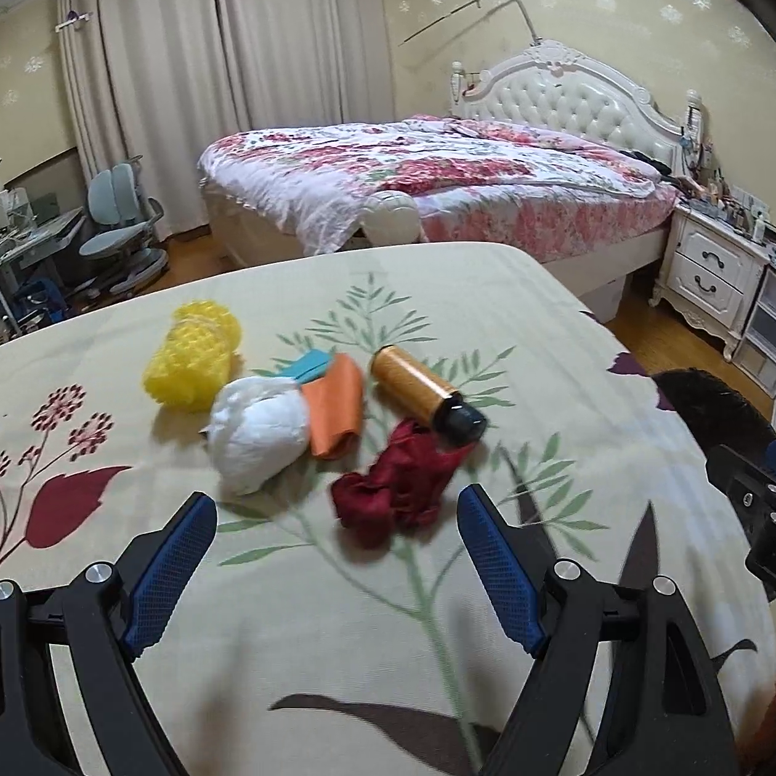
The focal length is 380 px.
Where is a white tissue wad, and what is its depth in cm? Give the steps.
Position in the image: (260, 417)
Endpoints: (208, 452), (308, 408)
Span in the image = √((308 − 208)² + (452 − 408)²) = 109 px
Physical span ≈ 5.0 cm
Depth = focal length × physical span / span in the image = 380 × 5.0 / 109 = 17.4 cm
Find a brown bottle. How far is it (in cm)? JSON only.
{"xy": [438, 406], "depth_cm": 17.7}
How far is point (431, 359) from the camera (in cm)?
23.3
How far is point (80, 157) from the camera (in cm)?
174.9
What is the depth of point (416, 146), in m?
0.961
